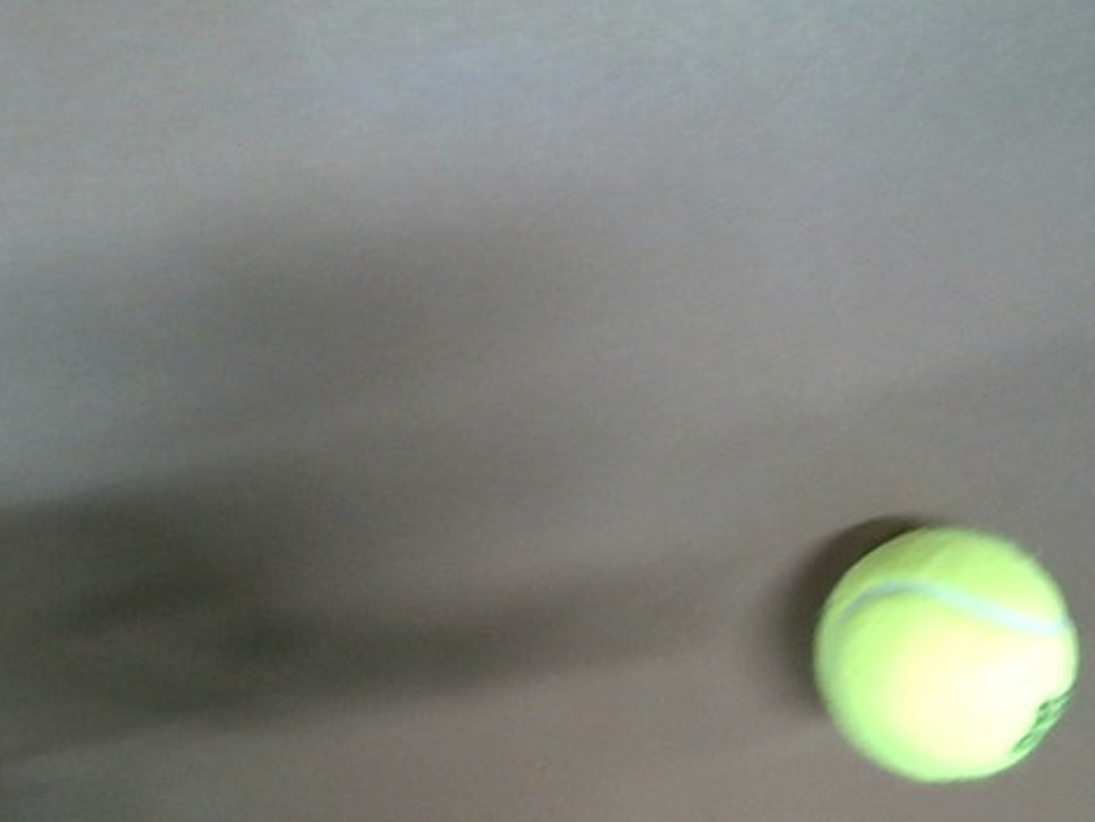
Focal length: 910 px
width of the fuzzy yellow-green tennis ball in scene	2.8 inches.
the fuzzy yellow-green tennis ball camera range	9.0 inches.
